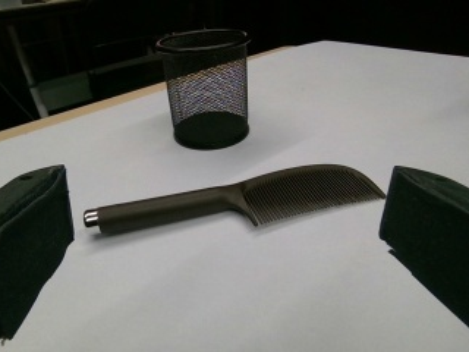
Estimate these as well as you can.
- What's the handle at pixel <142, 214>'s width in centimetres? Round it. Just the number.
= 2
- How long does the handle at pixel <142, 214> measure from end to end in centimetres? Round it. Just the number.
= 10
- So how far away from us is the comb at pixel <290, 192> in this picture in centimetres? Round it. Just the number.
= 24
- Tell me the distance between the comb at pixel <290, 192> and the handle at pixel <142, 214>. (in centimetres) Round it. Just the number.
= 11
